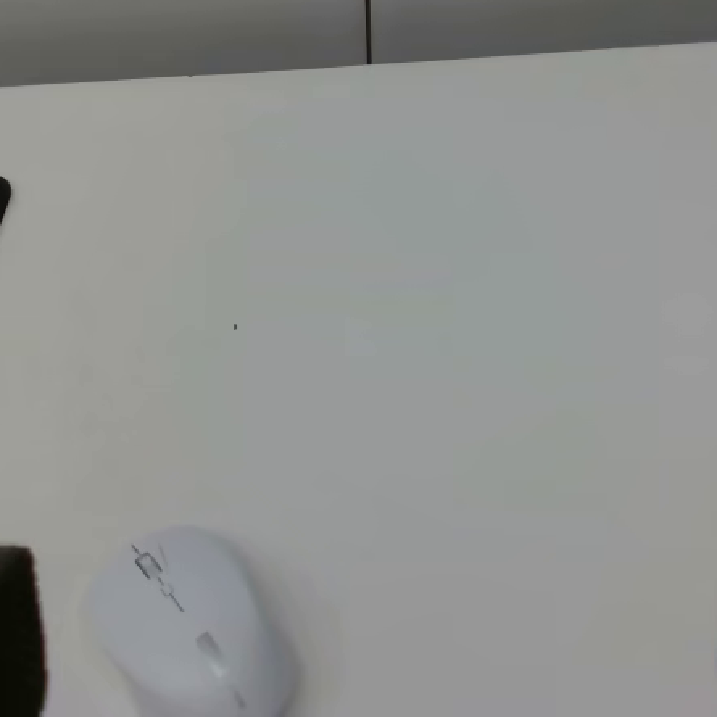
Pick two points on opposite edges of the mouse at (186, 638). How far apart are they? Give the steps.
Physical size ≈ 5.7 cm
Edges: (123, 674), (258, 597)
Apparent size = sqrt((258 - 123)^2 + (674 - 597)^2) = 155 px
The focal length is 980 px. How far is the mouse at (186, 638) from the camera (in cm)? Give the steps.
Distance from the camera = focal length * physical size / apparent size = 980 * 5.7 / 155 = 36.0 cm
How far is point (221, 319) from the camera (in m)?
0.500
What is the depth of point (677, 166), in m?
0.568
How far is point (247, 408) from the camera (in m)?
0.464
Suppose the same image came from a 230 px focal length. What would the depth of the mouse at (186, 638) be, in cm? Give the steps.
Distance from the camera = focal length * physical size / apparent size = 230 * 5.7 / 155 = 8.5 cm
